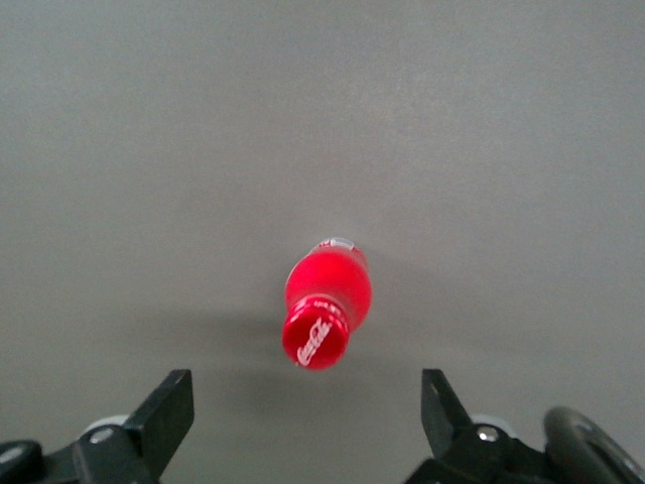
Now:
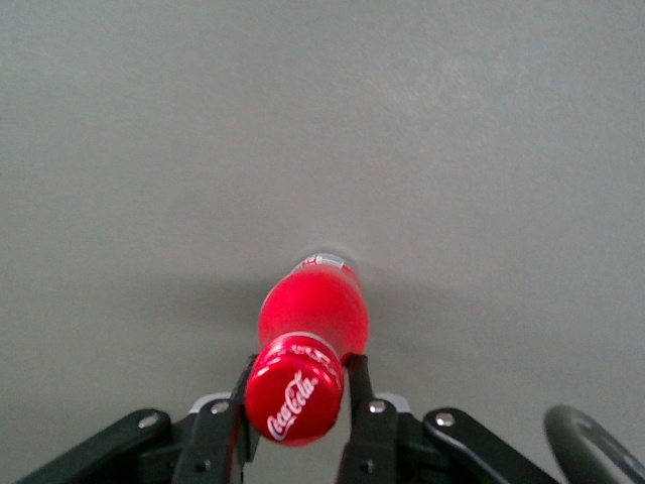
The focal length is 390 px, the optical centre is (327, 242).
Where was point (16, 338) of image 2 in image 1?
[37, 328]
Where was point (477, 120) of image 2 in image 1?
[444, 125]
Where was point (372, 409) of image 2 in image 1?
on the gripper
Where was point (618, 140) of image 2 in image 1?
[560, 140]
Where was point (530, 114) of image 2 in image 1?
[488, 119]
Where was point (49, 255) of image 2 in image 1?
[70, 251]
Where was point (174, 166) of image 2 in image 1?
[184, 169]
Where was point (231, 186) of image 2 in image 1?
[234, 185]
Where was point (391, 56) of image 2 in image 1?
[370, 73]
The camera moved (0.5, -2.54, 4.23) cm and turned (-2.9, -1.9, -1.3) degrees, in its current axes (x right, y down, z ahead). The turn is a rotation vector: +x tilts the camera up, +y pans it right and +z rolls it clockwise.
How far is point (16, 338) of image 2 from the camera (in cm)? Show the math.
Match in image 1: (37, 328)
Lens distortion: small
Corrected for the turn = (37, 328) rotated by (2.9, 1.9, 1.3) degrees = (58, 300)
Disparity in x = 58 - 16 = 42 px
Pixels from centre = 58 - 327 = -269 px
Depth = (focal length * move right - pixels from centre * move ahead) / disparity = (390 * 0.5 - (-269) * 4.23) / 42 = (195 - (-1137.87)) / 42 = 1332.87 / 42 = 31.7 cm
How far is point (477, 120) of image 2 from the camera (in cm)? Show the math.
Match in image 1: (444, 125)
Lens distortion: small
Corrected for the turn = (444, 125) rotated by (2.9, 1.9, 1.3) degrees = (463, 105)
Disparity in y = 105 - 120 = -15 px
Pixels from centre = 105 - 242 = -137 px
Depth = (focal length * move down - pixels from centre * move ahead) / disparity = (390 * (-2.54) - (-137) * 4.23) / (-15) = (-990.6 - (-579.51)) / (-15) = -411.09 / (-15) = 27.4 cm
